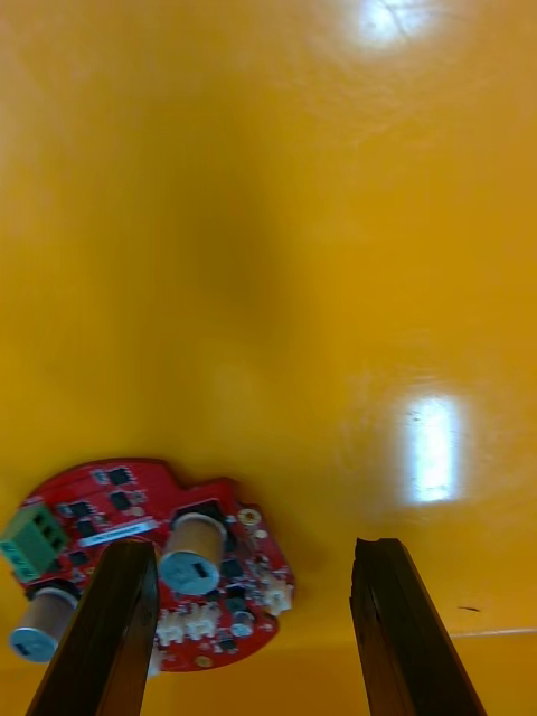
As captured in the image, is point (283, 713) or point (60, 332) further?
point (283, 713)

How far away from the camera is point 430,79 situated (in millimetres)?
78

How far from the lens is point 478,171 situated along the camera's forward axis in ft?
0.28

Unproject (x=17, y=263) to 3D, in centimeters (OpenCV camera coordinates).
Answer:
(-5.3, -1.9, 9.7)

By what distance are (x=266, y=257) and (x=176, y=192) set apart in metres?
0.02

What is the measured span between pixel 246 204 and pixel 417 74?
0.04 meters

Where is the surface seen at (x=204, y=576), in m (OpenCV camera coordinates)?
(-0.014, 0.060, 0.114)

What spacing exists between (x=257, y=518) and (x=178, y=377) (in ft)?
0.16

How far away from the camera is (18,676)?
195 millimetres

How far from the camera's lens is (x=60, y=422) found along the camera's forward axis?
0.12 m

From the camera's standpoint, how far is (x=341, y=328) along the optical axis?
0.338ft

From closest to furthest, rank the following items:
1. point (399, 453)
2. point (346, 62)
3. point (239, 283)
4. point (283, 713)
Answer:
point (346, 62) → point (239, 283) → point (399, 453) → point (283, 713)

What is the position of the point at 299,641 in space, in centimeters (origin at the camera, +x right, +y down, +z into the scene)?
(1.7, 11.9, 17.5)

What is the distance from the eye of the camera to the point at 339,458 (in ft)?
0.41

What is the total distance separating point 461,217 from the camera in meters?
0.09

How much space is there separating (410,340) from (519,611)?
4.99 inches

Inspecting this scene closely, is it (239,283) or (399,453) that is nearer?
(239,283)

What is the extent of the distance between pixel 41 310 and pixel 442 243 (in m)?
0.09

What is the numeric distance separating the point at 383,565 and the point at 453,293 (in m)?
0.06

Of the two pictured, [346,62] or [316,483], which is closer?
[346,62]

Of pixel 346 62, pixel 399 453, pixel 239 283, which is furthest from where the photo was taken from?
pixel 399 453

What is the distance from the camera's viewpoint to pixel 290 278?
97mm

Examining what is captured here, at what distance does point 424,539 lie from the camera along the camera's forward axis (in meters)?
0.14
